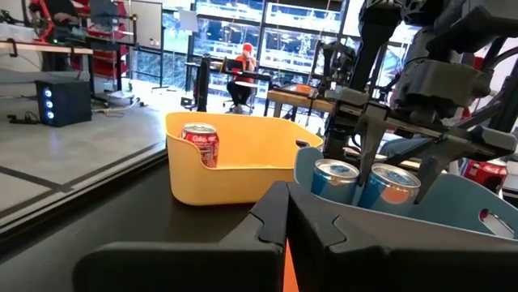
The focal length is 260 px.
Input: If the arm must approach the red can at (198, 133) from the side without crossing over the blue soda can at (335, 174) in the image, should it come from the right or left?
Output: left
Input: Which of the gripper's sides, right or left, faces the red can at (198, 133) from the wrist camera's view?
Output: left
